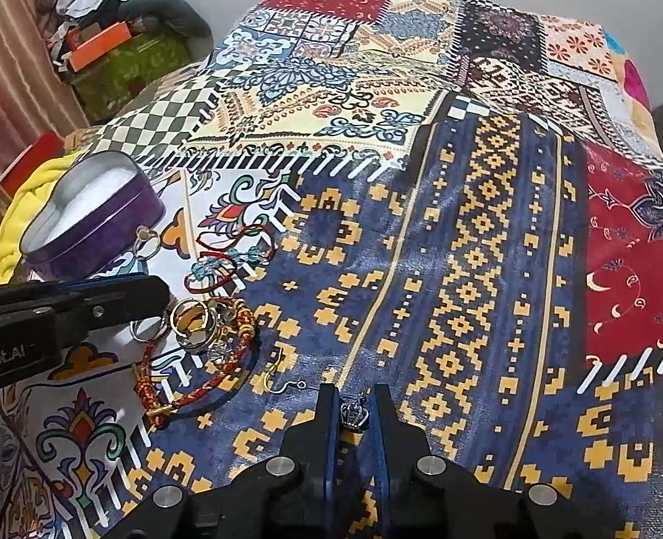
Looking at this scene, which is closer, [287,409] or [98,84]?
[287,409]

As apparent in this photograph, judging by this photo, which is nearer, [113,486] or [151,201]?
[113,486]

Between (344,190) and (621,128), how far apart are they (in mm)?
425

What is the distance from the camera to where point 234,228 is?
0.191 meters

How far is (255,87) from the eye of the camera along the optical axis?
0.252 meters

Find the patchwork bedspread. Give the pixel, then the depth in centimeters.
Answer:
(475, 248), 15.6 centimeters

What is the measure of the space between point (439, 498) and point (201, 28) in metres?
1.870

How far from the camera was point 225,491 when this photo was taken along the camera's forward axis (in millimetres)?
69

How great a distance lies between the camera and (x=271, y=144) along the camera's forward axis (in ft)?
0.671

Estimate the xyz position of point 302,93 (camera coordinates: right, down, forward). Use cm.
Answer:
(-2.1, -12.3, 23.0)

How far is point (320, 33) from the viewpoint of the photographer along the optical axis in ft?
1.717

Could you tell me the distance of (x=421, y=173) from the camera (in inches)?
6.79

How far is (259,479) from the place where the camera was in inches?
2.75

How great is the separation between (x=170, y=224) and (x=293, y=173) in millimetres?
79

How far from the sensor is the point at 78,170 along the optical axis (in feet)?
0.723

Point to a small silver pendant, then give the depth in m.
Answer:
[352, 417], 0.117 m

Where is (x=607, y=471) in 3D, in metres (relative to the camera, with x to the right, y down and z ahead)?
(0.074, 0.052, 0.064)

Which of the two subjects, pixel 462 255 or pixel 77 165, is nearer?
pixel 462 255

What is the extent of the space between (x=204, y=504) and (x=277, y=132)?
0.198 metres
